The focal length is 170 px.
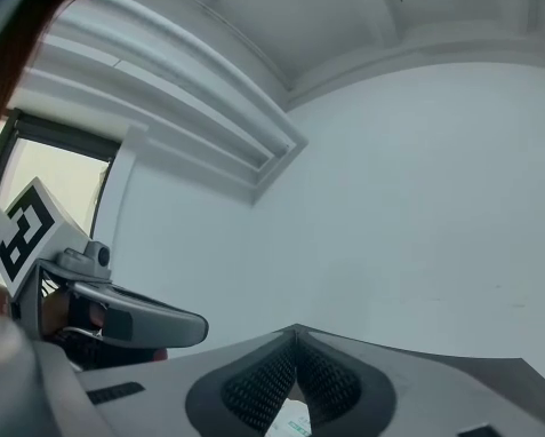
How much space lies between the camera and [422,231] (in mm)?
635

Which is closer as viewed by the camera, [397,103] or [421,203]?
[421,203]

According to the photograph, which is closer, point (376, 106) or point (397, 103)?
point (397, 103)

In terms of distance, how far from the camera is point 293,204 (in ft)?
3.99

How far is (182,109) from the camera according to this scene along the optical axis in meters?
1.04

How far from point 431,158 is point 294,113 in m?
1.22

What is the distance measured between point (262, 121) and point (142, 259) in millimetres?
1177

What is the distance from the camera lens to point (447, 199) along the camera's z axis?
0.59 metres

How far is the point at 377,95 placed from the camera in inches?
39.03

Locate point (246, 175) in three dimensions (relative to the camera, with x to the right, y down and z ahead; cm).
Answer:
(-22.9, -37.4, 151.6)

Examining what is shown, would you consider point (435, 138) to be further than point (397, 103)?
No

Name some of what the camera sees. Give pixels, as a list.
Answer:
- pack (290, 430)

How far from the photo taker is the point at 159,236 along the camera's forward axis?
97.9 cm

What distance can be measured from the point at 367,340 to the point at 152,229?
4.411 ft

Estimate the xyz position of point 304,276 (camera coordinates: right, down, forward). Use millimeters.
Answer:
(192, 349, 994)

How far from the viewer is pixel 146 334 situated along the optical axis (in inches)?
3.32

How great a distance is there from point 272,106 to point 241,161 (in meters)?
0.54

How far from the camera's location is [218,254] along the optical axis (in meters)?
1.24
